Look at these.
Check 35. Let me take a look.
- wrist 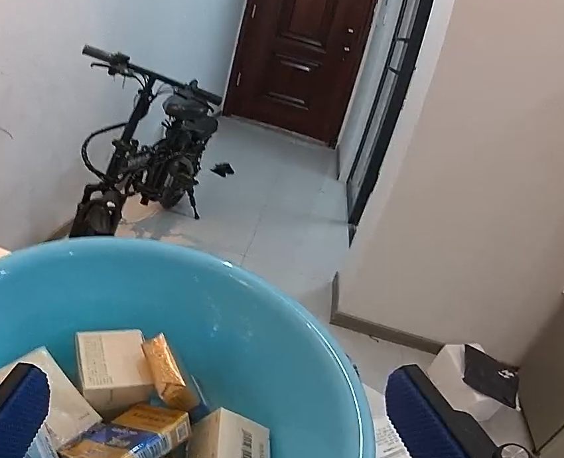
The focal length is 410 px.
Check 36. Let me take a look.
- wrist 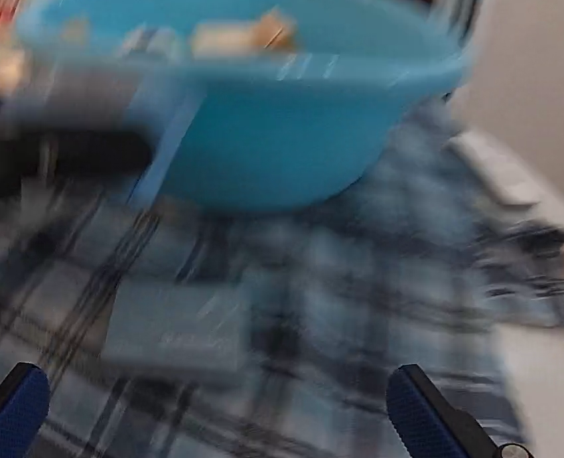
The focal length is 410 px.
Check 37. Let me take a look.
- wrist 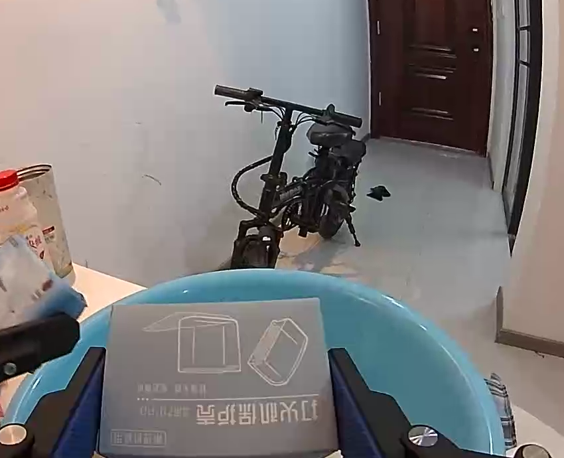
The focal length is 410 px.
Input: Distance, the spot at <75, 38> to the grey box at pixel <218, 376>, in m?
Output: 1.12
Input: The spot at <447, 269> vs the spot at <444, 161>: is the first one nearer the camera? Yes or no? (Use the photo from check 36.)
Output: yes
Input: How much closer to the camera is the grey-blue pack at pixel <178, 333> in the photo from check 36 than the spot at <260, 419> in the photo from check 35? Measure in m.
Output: 0.13
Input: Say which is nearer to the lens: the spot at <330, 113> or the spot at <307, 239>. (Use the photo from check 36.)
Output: spot at <330, 113>
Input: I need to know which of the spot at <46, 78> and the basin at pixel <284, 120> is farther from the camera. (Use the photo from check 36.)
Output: basin at pixel <284, 120>
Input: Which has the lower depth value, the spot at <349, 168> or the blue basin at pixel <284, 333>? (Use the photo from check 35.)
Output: blue basin at pixel <284, 333>
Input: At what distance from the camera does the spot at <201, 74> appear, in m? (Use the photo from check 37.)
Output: 1.45
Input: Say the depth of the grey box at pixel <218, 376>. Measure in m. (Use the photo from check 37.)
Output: 0.10
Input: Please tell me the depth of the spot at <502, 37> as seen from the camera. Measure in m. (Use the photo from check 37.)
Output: 2.67
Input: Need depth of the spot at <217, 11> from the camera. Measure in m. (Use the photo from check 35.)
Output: 2.75
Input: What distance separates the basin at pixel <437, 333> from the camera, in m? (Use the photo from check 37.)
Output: 0.27
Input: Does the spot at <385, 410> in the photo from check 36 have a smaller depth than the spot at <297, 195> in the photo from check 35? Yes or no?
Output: yes
